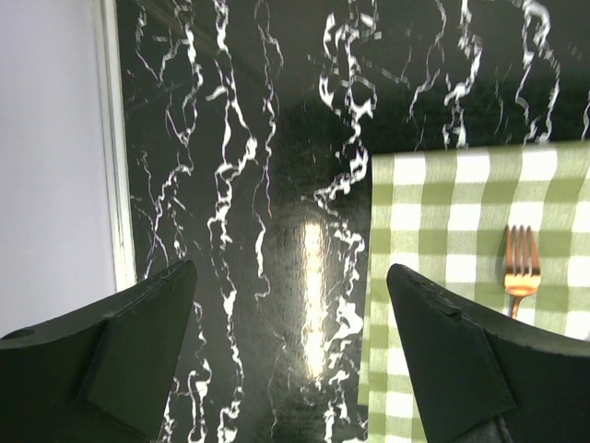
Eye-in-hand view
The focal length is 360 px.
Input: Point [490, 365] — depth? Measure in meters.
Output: about 0.074 m
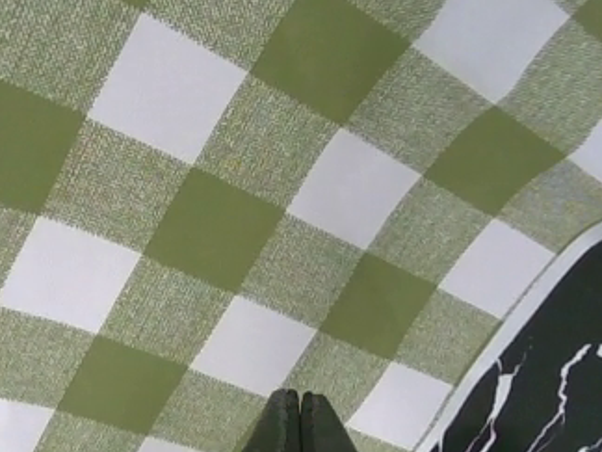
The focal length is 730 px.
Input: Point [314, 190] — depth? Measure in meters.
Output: about 0.174 m
